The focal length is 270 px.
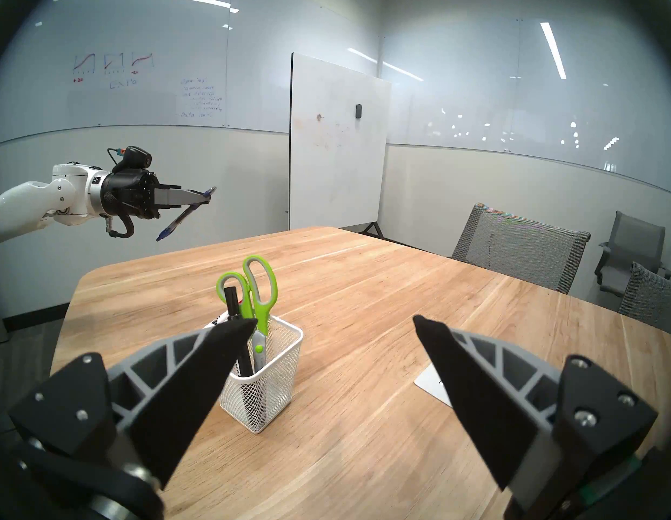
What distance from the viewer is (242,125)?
6.468 feet

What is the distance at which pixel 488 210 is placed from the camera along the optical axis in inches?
39.42

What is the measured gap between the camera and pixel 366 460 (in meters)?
0.271

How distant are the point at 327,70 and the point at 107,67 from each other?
5.261 feet

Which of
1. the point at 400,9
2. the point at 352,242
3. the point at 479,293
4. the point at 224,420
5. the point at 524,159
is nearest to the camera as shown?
the point at 224,420

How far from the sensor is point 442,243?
2704 millimetres

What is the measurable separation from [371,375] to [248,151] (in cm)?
214.2

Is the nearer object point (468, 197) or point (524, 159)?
point (524, 159)

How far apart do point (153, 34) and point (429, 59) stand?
7.938ft

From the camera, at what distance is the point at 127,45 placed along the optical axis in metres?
1.233

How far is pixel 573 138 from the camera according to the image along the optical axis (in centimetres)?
166.1

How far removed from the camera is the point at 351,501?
0.749 ft

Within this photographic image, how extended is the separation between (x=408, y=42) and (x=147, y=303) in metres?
3.258

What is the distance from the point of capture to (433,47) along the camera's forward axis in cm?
225.2

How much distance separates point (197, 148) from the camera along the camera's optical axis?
5.936 ft

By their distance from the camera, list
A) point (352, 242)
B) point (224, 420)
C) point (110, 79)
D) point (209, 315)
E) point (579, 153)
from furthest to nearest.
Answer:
point (579, 153)
point (110, 79)
point (352, 242)
point (209, 315)
point (224, 420)

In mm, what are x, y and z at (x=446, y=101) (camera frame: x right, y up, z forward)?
(1068, 1521, 2330)

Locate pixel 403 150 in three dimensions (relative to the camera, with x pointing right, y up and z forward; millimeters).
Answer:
(744, 1200, 2797)

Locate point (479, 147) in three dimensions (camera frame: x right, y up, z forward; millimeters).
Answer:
(1310, 1021, 2225)

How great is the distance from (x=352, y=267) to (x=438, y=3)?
3028 mm

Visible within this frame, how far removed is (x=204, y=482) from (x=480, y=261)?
108.1 cm

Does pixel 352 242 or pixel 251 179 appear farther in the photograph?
pixel 251 179

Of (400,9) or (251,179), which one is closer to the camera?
(251,179)
